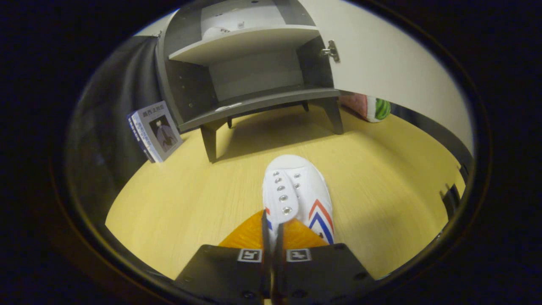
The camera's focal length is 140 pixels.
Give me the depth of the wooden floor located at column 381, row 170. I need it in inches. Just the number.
8.2
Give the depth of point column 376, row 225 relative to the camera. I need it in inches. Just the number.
5.1
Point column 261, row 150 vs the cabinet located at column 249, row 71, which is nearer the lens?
point column 261, row 150
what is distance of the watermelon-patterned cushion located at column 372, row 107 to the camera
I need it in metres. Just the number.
0.329
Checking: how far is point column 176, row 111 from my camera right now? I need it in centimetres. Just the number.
22.8
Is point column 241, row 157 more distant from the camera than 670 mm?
no
